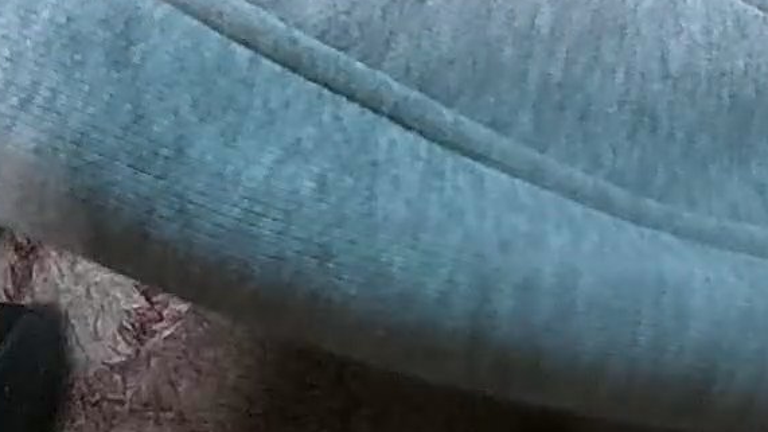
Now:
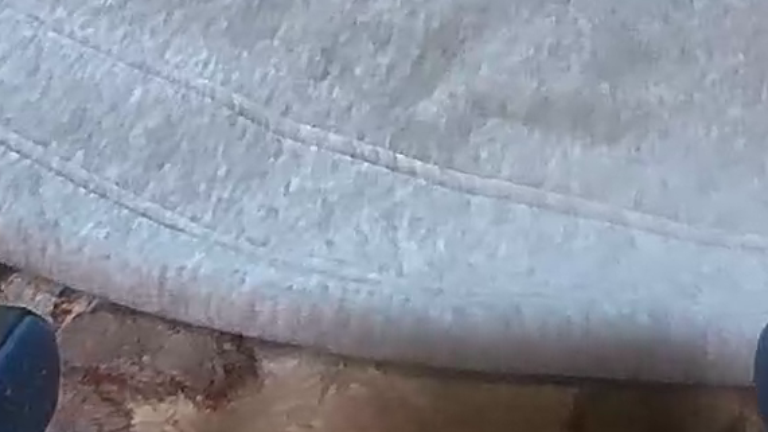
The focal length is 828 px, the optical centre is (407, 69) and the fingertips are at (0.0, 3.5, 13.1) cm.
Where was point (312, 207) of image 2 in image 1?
[715, 107]
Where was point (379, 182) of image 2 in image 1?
out of view
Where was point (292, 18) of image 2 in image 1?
out of view
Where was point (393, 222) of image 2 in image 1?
out of view
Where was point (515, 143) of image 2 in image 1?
out of view
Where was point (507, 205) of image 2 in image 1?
out of view
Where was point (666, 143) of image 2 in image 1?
out of view
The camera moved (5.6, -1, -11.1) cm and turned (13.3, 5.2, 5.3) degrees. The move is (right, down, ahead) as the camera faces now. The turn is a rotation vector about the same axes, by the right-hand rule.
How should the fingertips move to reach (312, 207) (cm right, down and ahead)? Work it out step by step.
Match in image 1: (715, 107)
Lens distortion: large, but it mostly cancels out here
Corrected for the turn = (715, 107) rotated by (-13.3, -5.2, -5.3) degrees = (652, 275)
Disparity in x = 652 - 312 = 340 px
Pixels from centre = 652 - 407 = 245 px
Depth = (focal length × move right - pixels from centre × move ahead) / disparity = (828 × 5.6 - 245 × (-11.1)) / 340 = (4636.8 - (-2719.5)) / 340 = 7356.3 / 340 = 21.6 cm
Right of the camera = (x - centre x) × depth / focal length = (312 - 407) × 21.6 / 828 = -2.5 cm
Down from the camera = (y - centre y) × depth / focal length = (207 - 69) × 21.6 / 828 = 3.6 cm
From the fingertips = (right, down, depth) - fingertips = (-2.5, 3.6, 21.6) - (0.0, 3.5, 13.1) = (-2.5, 0.1, 8.5) cm
Is that point where the fingertips would close? no
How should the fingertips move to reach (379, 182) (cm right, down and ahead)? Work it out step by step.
Match in image 1: out of view, so can't triangulate
Depth ≈ 22.1 cm
Right of the camera = (x - centre x) × depth / focal length = (379 - 407) × 22.1 / 828 = -0.7 cm
Down from the camera = (y - centre y) × depth / focal length = (182 - 69) × 22.1 / 828 = 3.0 cm
From the fingertips = (right, down, depth) - fingertips = (-0.7, 3.0, 22.1) - (0.0, 3.5, 13.1) = (-0.7, -0.5, 9.0) cm
Is that point where the fingertips would close? no
